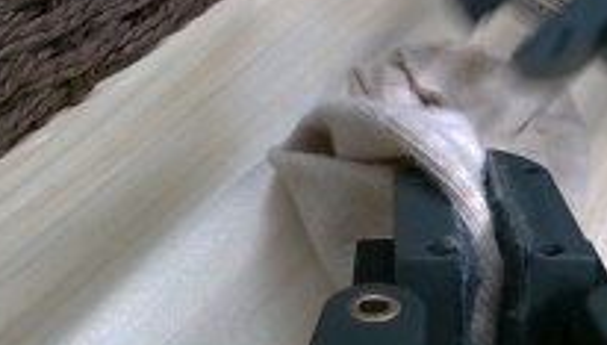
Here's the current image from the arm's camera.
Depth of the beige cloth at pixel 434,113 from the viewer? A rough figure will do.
0.11 m.
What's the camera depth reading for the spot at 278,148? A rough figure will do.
0.17 m.
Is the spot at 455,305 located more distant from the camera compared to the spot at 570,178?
No.
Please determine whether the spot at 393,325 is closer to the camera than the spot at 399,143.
Yes.
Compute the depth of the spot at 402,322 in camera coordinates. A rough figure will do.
0.07 m.
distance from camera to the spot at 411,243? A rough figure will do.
0.08 m.
